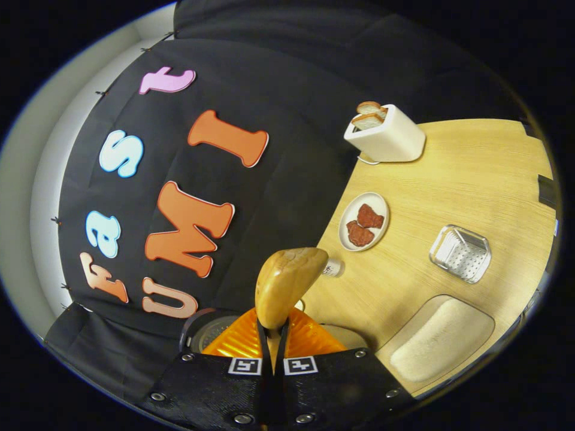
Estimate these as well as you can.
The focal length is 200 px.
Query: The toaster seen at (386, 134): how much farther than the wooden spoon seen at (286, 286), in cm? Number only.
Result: 29.5
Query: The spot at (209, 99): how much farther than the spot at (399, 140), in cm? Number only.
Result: 16.9
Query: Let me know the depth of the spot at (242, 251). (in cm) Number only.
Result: 74.0
